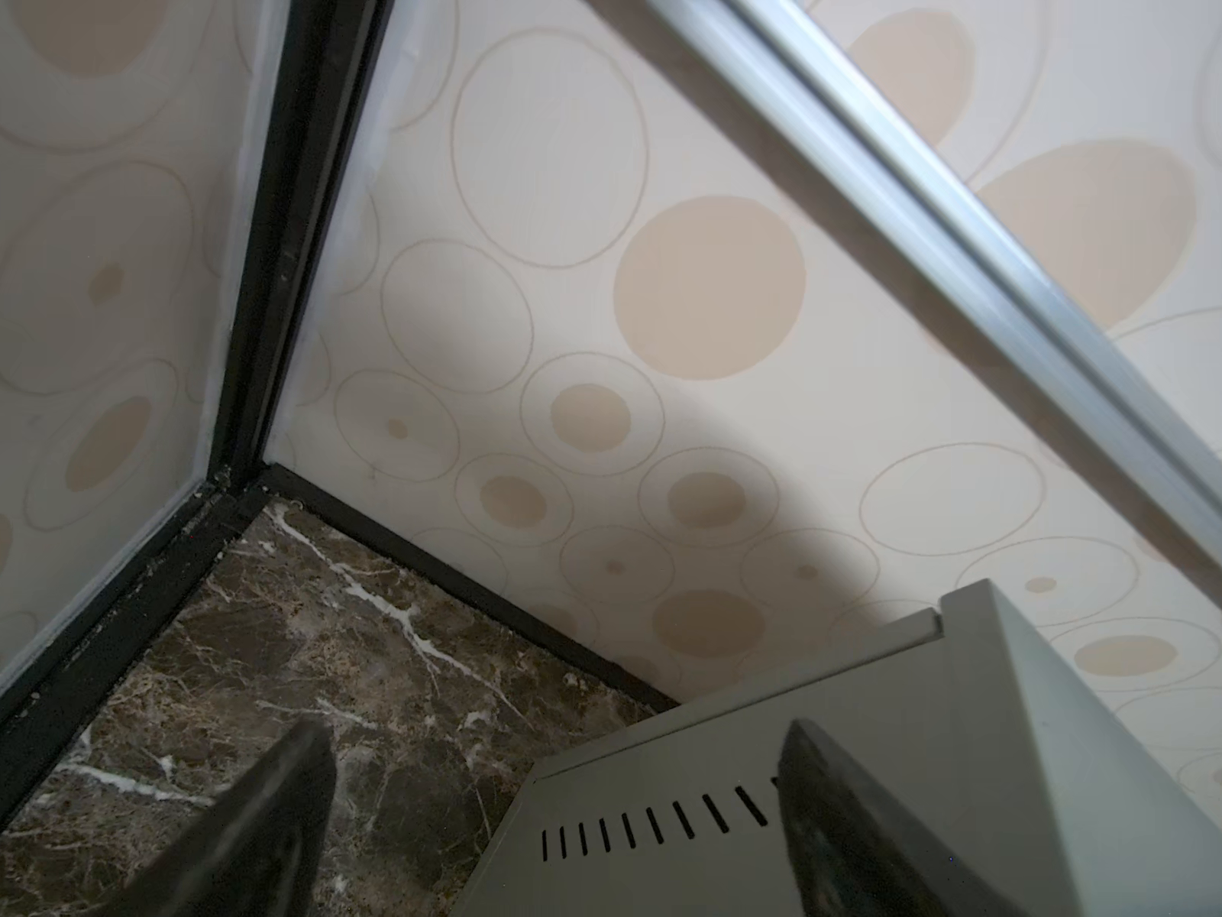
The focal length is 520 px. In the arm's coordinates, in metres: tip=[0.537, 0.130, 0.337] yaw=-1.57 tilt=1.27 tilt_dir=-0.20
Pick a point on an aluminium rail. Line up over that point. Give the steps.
Aluminium rail: at (977, 263)
Where the gripper would land: (239, 900)
Offset right in the image ≈ 0.168 m
Offset up in the image ≈ 0.188 m
Image right, in the arm's axes = (cos(yaw), sin(yaw)) = (cos(-1.57), sin(-1.57)) = (0.001, -1.000)
Image up, in the arm's axes = (-sin(yaw), cos(yaw)) = (1.000, 0.001)
Move = offset right × image right + offset up × image up = 0.168 × (0.001, -1.000) + 0.188 × (1.000, 0.001) = (0.188, -0.168) m
New position = tip + move = (0.537, 0.130) + (0.188, -0.168) = (0.725, -0.038) m
Length of the move = √(0.188² + (-0.168)²) = 0.252 m
Lined up before moving (within 0.02 m)? 0.252 ≥ 0.02, so no
